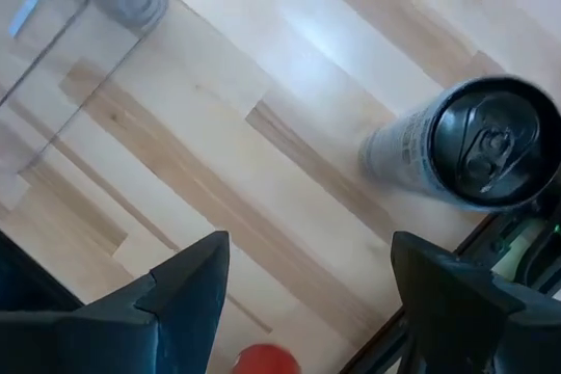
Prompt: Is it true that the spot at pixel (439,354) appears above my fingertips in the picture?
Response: no

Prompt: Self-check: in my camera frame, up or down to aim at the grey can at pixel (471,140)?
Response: up

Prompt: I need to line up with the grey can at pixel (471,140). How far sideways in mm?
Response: 68 millimetres to the right

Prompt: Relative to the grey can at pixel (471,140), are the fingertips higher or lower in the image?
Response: lower

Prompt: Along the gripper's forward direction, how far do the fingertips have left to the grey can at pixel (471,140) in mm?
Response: 40 millimetres

